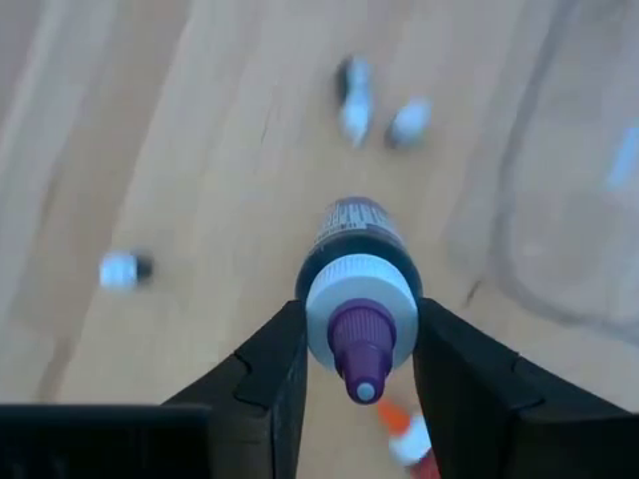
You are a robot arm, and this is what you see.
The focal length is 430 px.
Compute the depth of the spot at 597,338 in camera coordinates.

285 millimeters.

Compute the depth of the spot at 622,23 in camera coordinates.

291 millimeters.

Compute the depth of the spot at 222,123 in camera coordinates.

284 millimeters.

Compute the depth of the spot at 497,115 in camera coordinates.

288 millimeters.

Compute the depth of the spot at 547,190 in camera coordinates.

287 millimeters.

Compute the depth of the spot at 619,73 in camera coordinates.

290 millimeters.

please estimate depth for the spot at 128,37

284 millimeters.

